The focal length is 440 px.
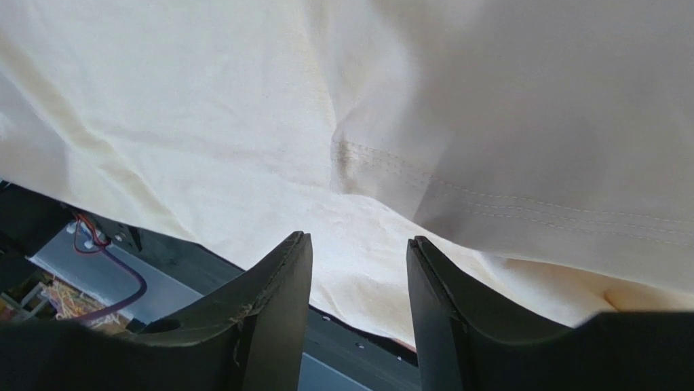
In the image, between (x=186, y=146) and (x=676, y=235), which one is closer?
(x=676, y=235)

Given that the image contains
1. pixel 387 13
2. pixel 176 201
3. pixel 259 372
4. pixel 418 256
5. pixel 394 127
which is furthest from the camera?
pixel 176 201

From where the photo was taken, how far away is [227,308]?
8.5 centimetres

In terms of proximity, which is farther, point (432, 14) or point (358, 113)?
point (358, 113)

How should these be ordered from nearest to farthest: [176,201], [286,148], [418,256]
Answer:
1. [418,256]
2. [286,148]
3. [176,201]

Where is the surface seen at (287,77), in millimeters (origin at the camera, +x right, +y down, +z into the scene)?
(-25, -50, 185)

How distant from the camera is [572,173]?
14.4 cm

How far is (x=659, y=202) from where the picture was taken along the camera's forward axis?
136 mm

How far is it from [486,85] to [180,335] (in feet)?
0.385

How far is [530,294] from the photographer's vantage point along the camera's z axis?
7.05 inches

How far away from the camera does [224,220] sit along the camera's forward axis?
299 mm

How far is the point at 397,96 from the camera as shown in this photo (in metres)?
0.158

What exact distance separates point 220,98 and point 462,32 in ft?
0.416

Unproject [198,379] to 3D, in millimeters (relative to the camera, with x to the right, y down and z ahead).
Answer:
(-18, 22, 53)

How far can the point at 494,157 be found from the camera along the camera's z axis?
155 millimetres

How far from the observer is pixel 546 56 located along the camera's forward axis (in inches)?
4.97

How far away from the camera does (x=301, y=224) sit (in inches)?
10.11

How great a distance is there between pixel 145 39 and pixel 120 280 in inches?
19.53

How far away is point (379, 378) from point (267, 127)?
0.316m

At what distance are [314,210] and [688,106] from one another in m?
0.169

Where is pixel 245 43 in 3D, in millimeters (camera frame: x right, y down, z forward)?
(-42, -63, 182)

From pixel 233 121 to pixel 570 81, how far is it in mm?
154

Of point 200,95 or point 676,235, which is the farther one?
point 200,95
